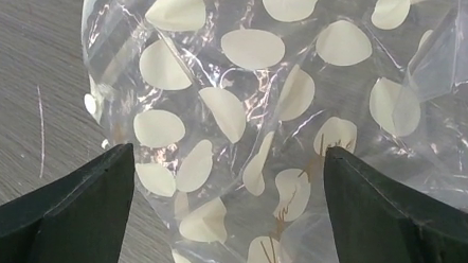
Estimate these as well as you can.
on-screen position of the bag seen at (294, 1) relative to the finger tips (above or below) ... Above.
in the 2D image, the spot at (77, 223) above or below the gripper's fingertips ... Below.
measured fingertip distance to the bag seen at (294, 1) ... 90 millimeters.
